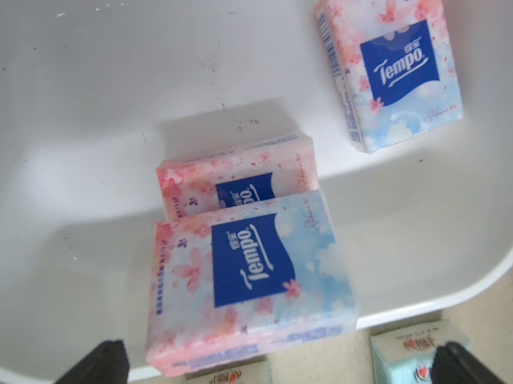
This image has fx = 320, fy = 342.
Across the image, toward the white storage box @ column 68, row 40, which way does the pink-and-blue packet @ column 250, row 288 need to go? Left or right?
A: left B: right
A
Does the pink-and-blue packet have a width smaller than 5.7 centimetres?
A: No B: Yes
A
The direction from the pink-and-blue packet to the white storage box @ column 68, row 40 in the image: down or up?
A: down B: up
B
